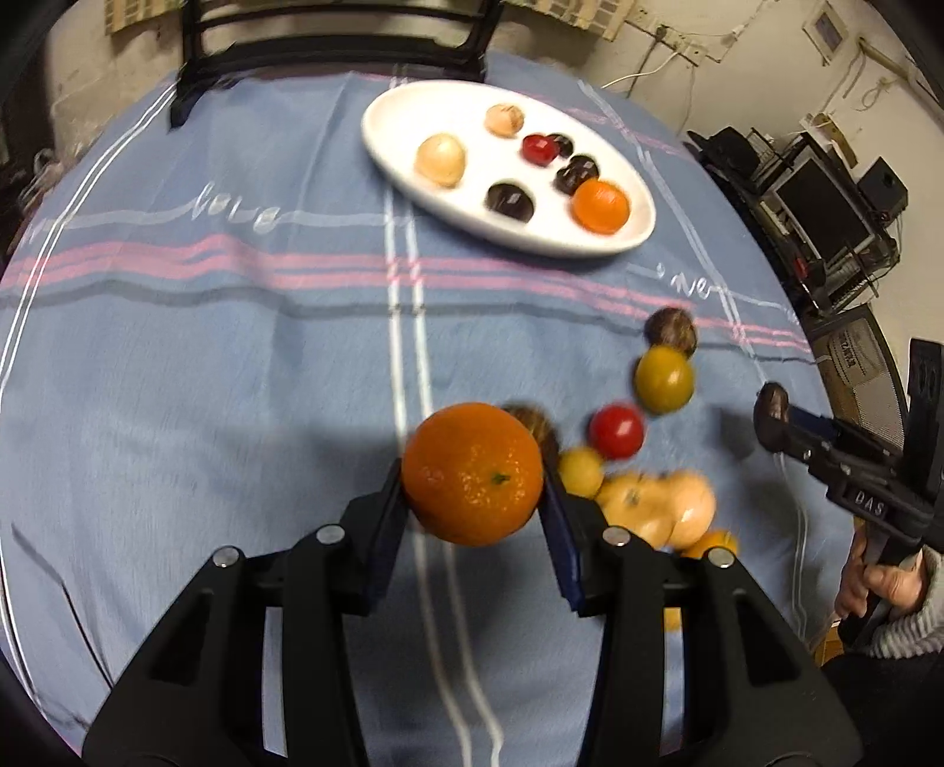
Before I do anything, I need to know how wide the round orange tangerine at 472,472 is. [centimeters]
About 4.1 cm
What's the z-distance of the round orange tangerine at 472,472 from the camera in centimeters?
About 9.4 cm
